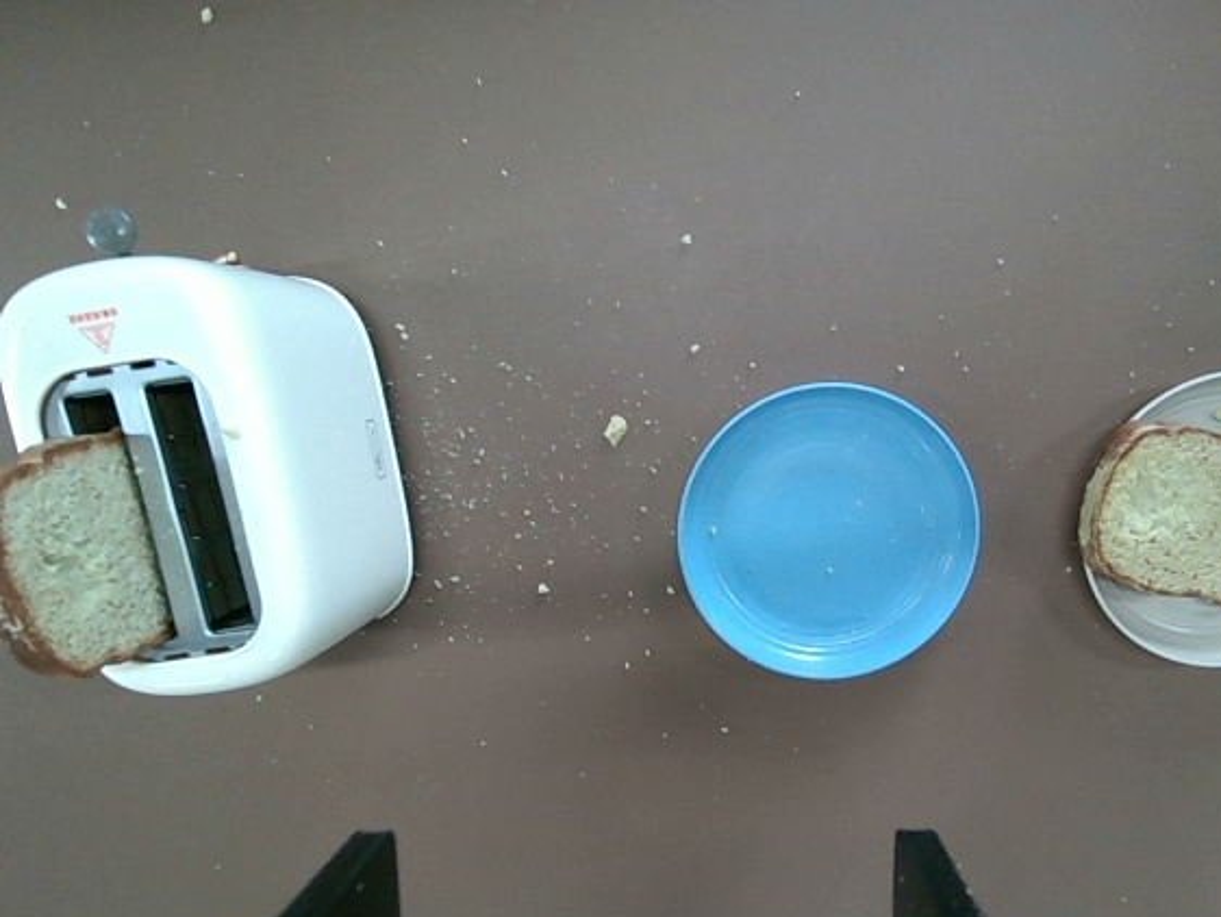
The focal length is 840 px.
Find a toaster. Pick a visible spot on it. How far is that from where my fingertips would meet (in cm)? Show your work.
Where the fingertips would meet: at (649, 849), depth ≈ 16.4 cm
Toaster: at (240, 381), depth ≈ 40.7 cm
Forward = object depth - fingertip depth = 40.7 - 16.4 = 24.3 cm
Right of the fingertips ≈ -21.5 cm
Down from the fingertips ≈ -13.5 cm
Distance = √(forward² + right² + down²) = √(24.3² + (-21.5)² + (-13.5)²) = 35.1 cm
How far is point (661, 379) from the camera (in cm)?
55.9
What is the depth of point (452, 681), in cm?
60.0
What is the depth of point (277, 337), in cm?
43.4
